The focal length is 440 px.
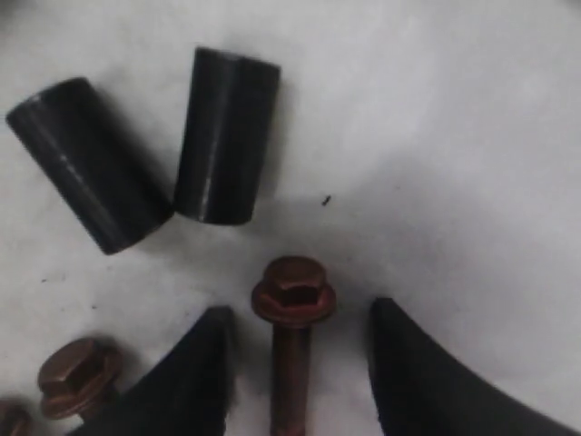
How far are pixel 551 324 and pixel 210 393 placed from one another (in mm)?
100

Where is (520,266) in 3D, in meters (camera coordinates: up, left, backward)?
(-0.018, -0.061, -0.121)

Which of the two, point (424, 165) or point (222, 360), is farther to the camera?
point (424, 165)

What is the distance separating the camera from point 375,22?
105 mm

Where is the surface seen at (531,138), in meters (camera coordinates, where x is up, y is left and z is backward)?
(0.015, -0.060, -0.113)

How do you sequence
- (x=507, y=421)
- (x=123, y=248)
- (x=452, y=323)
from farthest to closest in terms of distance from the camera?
(x=452, y=323) → (x=123, y=248) → (x=507, y=421)

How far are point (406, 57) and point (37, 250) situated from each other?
3.98 inches

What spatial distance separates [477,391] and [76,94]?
97 millimetres

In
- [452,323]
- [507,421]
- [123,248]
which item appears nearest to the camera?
[507,421]

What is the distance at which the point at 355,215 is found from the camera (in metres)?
0.114

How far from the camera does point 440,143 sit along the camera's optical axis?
0.367 feet

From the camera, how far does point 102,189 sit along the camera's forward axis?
0.095 meters

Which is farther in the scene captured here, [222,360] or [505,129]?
[505,129]

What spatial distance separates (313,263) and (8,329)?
0.079 m

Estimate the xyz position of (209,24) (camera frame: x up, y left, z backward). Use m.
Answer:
(0.040, 0.019, -0.102)

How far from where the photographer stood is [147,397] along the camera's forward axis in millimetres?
74

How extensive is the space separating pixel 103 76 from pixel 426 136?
78mm

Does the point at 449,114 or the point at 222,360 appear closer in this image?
the point at 222,360

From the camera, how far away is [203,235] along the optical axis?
4.42 inches

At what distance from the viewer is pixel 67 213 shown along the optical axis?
0.109 m

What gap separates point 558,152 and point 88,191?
0.372 feet

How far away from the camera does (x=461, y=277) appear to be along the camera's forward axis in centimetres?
12.0

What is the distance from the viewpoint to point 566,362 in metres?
0.129
